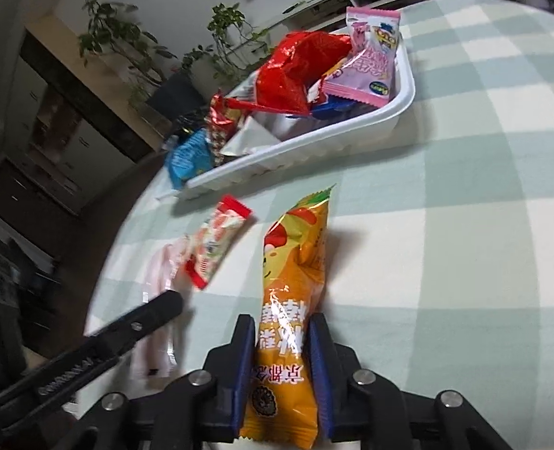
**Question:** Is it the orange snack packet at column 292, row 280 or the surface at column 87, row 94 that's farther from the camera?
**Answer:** The surface at column 87, row 94.

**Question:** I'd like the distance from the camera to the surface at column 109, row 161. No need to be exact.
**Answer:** Approximately 3.14 m.

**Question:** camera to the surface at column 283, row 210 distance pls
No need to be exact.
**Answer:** Approximately 0.20 m.

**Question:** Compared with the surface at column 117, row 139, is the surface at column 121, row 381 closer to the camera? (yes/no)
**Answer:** Yes.

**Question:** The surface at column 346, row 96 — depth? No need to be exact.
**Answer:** Approximately 0.19 m.

